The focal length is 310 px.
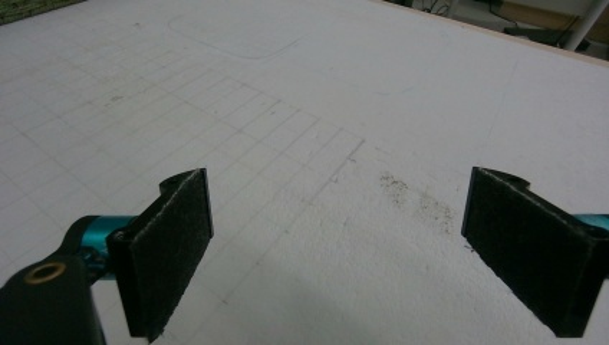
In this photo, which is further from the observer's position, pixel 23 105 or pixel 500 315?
pixel 23 105

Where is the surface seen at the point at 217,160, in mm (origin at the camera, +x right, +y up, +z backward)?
(-57, 8, -207)

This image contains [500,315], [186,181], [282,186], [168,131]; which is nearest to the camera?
[186,181]

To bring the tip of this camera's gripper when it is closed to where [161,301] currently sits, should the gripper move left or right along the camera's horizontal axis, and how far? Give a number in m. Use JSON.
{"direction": "left", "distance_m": 0.041}

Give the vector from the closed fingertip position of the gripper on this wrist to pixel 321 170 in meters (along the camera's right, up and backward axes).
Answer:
(0.002, 0.008, -0.092)

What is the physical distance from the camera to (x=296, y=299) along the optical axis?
14.7cm

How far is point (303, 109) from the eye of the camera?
0.815 ft

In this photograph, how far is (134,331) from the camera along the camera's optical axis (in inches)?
2.52

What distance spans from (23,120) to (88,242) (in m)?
0.228

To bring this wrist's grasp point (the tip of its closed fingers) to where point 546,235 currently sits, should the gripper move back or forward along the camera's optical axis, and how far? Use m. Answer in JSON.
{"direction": "back", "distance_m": 0.043}

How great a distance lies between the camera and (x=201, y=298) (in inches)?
5.75

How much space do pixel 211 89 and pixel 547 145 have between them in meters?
0.267

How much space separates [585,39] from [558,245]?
2.491 metres

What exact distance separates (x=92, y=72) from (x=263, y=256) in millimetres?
240

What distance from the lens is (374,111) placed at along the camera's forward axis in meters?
0.251

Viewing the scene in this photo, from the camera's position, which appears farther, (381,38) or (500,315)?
(381,38)

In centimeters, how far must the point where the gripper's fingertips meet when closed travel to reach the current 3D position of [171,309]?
6.1

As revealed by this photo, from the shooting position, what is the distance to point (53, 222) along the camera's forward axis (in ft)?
0.559

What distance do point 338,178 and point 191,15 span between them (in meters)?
0.298

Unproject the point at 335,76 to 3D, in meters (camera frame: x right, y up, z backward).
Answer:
(0.028, 0.086, -0.284)

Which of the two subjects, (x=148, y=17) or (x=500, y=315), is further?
(x=148, y=17)

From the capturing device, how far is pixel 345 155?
0.215 meters

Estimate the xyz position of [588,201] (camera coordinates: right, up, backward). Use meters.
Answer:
(0.179, -0.019, -0.196)

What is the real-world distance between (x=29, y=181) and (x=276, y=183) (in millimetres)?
150

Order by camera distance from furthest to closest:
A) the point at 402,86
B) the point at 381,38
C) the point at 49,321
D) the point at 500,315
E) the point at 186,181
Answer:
the point at 381,38, the point at 402,86, the point at 500,315, the point at 186,181, the point at 49,321

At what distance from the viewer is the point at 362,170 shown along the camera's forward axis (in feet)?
0.677

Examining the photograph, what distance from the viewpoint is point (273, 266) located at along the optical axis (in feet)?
0.519
